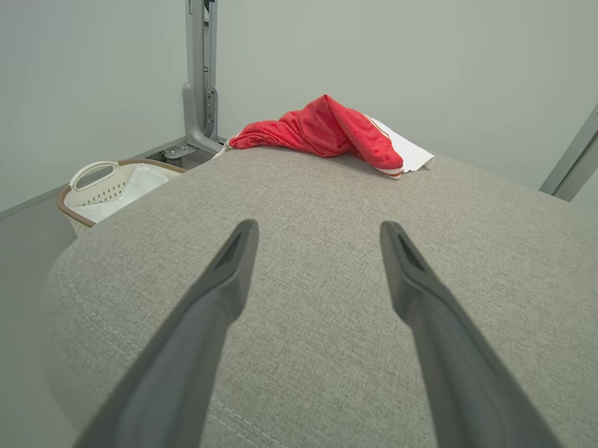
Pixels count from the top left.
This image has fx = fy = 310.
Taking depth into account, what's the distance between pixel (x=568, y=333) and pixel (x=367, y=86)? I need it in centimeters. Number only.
70.3
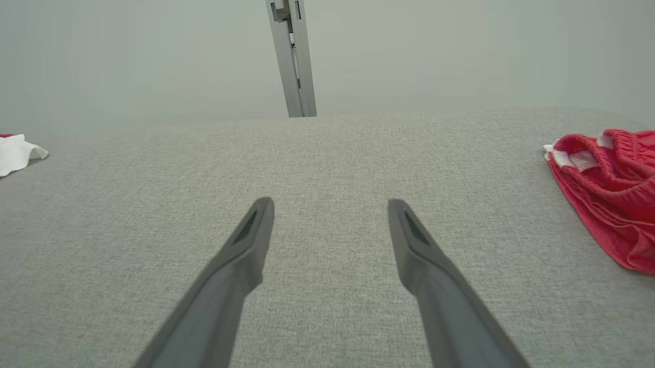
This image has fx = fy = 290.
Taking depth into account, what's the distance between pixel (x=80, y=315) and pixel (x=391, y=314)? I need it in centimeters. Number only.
21.4
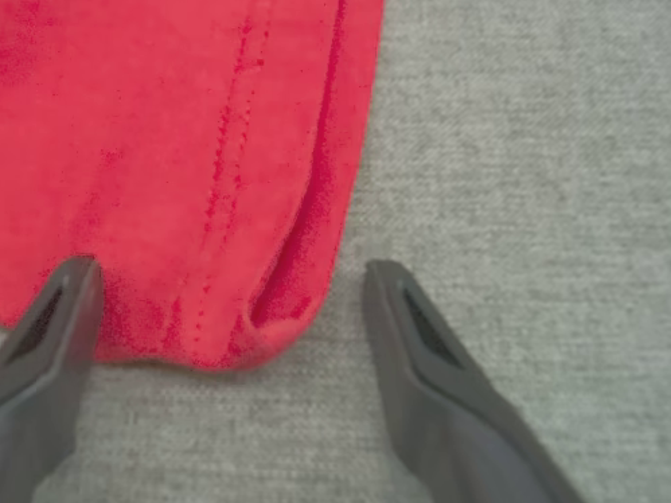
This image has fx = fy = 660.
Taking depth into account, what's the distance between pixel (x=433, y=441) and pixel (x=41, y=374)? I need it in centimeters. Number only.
4.8
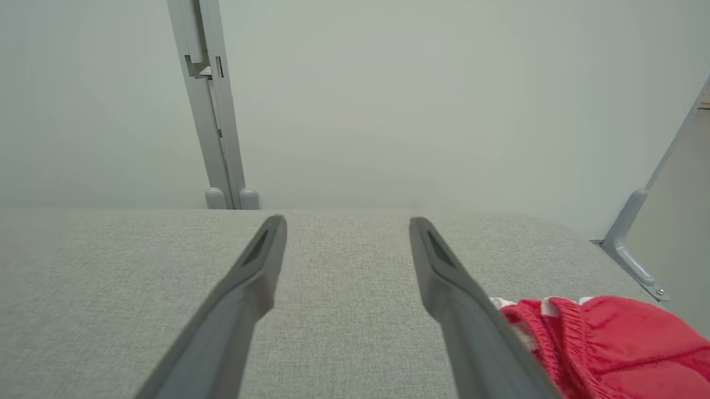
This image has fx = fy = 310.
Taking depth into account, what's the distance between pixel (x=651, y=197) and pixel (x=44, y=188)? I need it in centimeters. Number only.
142.6
